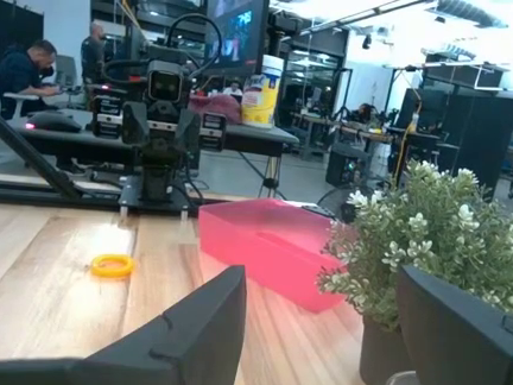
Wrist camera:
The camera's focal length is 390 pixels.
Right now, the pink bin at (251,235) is 17.1 inches from the gripper tips.
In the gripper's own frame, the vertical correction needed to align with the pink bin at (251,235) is 6.2 inches down.
